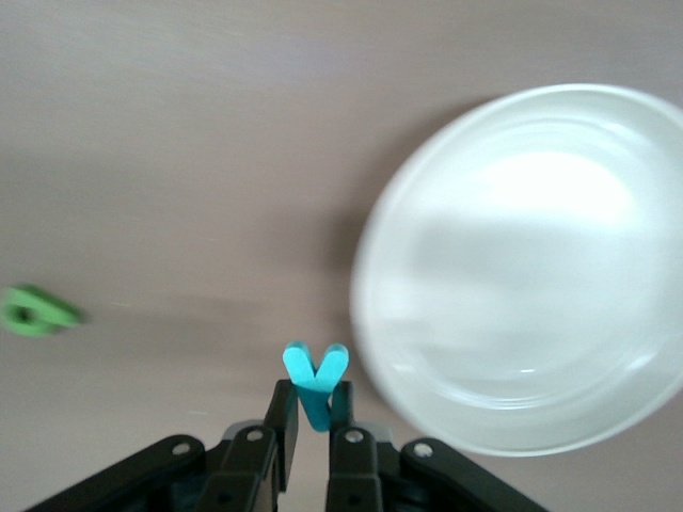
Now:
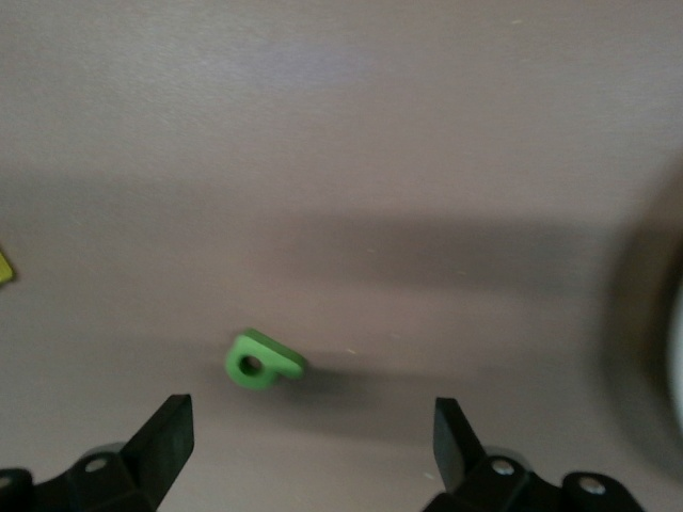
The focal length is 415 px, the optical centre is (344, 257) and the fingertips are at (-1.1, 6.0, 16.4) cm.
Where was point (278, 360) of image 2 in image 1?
[51, 311]
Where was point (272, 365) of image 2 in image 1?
[45, 315]
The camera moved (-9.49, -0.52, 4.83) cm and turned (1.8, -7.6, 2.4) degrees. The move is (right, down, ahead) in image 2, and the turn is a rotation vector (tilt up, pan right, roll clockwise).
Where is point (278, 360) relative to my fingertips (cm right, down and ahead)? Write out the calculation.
In image 1: (51, 311)
Lens distortion: small
With the camera's turn undone = (51, 311) rotated by (-1.8, 7.6, -2.4) degrees = (128, 330)
Shift in x = 128 - 278 = -150 px
Pixels from centre = 128 - 344 = -216 px
Depth = (focal length * move right - pixels from centre * move ahead) / shift = (415 * (-9.49) - (-216) * 4.83) / (-150) = (-3938.35 - (-1043.28)) / (-150) = -2895.07 / (-150) = 19.3 cm
Right of the camera = (x - centre x) * depth / focal length = (278 - 344) * 19.3 / 415 = -3.1 cm
Down from the camera = (y - centre y) * depth / focal length = (360 - 257) * 19.3 / 415 = 4.8 cm
From the fingertips = (right, down, depth) - fingertips = (-3.1, 4.8, 19.3) - (-1.1, 6.0, 16.4) = (-2.0, -1.2, 2.9) cm
Is that point where the fingertips would close? no
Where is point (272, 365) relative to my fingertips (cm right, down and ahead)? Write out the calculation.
In image 1: (45, 315)
Lens distortion: small
With the camera's turn undone = (45, 315) rotated by (-1.8, 7.6, -2.4) degrees = (123, 334)
Shift in x = 123 - 272 = -149 px
Pixels from centre = 123 - 344 = -221 px
Depth = (focal length * move right - pixels from centre * move ahead) / shift = (415 * (-9.49) - (-221) * 4.83) / (-149) = (-3938.35 - (-1067.43)) / (-149) = -2870.92 / (-149) = 19.3 cm
Right of the camera = (x - centre x) * depth / focal length = (272 - 344) * 19.3 / 415 = -3.3 cm
Down from the camera = (y - centre y) * depth / focal length = (365 - 257) * 19.3 / 415 = 5.0 cm
From the fingertips = (right, down, depth) - fingertips = (-3.3, 5.0, 19.3) - (-1.1, 6.0, 16.4) = (-2.2, -1.0, 2.9) cm
Is that point where the fingertips would close? no
